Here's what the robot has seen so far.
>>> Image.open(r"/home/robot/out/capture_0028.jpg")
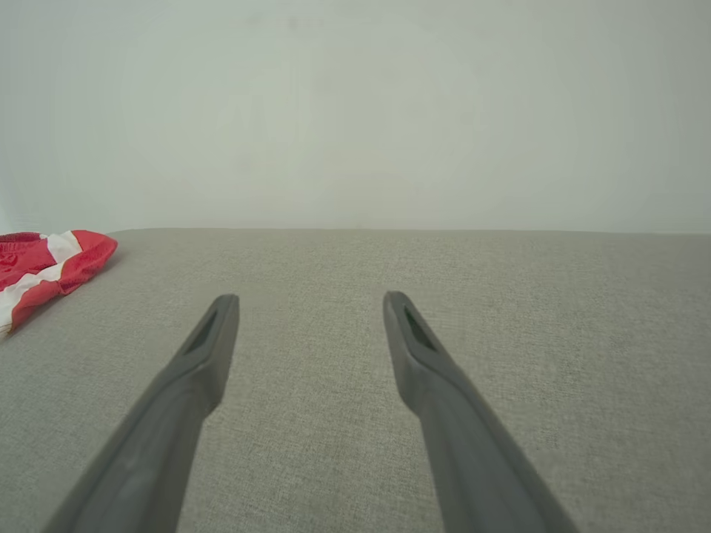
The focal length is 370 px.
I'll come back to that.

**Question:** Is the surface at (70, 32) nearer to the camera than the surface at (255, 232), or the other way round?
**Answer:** the surface at (255, 232)

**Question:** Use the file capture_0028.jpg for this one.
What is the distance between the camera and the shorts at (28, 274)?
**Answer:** 41.4 cm

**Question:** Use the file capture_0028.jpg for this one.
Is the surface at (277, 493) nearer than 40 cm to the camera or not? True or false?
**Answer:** true

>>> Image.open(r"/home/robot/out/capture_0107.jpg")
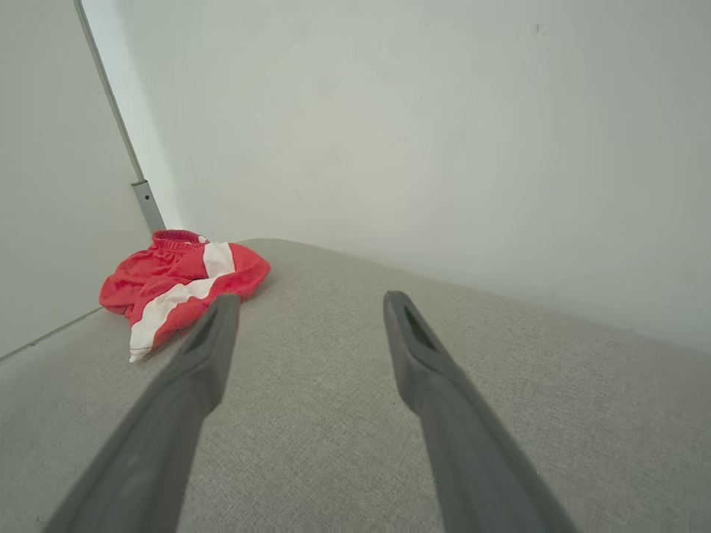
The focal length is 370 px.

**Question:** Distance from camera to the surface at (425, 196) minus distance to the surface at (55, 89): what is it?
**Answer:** -23.6 cm

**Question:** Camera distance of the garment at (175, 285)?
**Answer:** 40.9 cm

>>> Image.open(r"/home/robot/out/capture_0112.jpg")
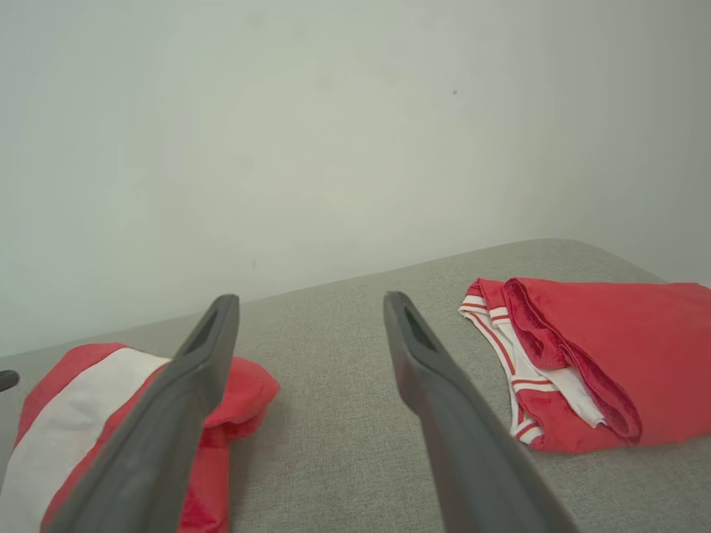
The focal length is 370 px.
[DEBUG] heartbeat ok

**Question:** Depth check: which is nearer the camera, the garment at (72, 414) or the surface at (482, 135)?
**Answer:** the garment at (72, 414)

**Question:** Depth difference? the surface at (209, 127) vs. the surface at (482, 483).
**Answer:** 50.6 cm

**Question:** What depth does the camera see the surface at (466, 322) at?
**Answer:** 35.8 cm

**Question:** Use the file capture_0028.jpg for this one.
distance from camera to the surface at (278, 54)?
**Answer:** 54.6 cm

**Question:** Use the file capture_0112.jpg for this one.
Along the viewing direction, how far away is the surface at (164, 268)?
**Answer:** 63.6 cm

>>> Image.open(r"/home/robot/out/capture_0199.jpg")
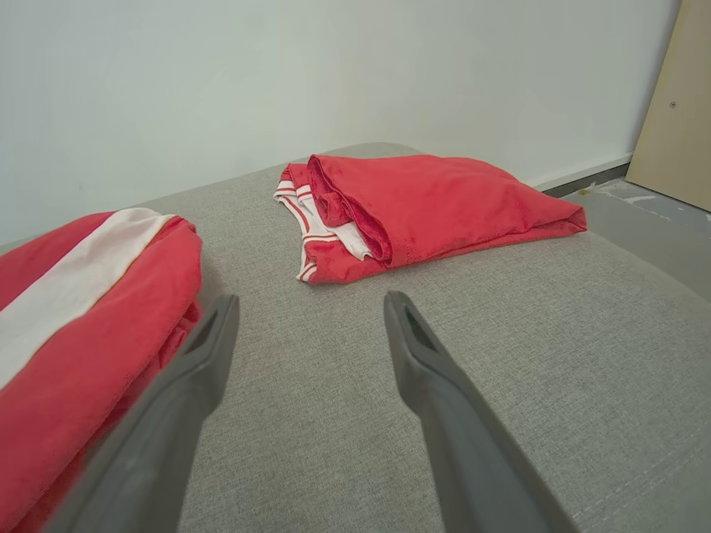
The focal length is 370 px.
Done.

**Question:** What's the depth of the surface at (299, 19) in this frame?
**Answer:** 58.4 cm

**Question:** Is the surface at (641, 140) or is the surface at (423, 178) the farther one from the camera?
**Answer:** the surface at (641, 140)

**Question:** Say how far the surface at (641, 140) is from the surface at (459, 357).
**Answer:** 109.6 cm

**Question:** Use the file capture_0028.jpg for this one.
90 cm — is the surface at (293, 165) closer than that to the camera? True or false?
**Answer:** true

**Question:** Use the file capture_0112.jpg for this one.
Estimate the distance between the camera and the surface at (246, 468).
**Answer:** 24.5 cm

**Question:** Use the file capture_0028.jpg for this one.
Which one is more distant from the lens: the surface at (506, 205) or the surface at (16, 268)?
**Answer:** the surface at (506, 205)

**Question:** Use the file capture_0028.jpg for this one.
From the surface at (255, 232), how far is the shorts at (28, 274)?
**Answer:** 29.0 cm

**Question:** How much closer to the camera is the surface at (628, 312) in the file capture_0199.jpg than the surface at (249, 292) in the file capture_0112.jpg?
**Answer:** 42.6 cm

